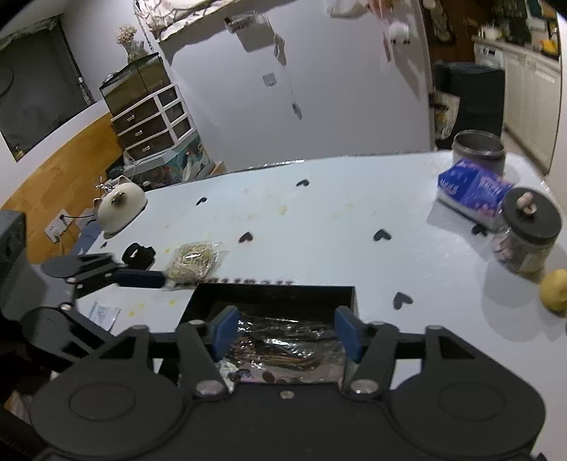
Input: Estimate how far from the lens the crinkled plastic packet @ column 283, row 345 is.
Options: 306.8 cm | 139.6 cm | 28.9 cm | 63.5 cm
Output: 28.9 cm
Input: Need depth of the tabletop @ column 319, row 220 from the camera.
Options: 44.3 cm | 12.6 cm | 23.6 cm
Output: 44.3 cm
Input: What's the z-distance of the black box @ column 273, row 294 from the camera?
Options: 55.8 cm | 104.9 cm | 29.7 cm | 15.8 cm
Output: 29.7 cm
